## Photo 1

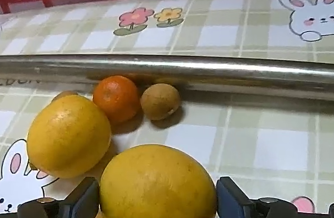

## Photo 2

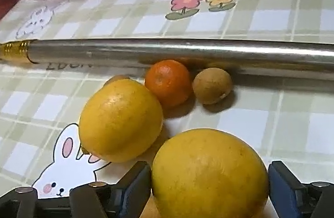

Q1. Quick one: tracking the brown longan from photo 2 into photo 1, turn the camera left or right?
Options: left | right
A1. left

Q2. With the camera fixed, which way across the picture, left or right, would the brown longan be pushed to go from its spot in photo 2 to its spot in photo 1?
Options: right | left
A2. left

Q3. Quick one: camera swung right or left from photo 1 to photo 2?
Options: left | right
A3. left

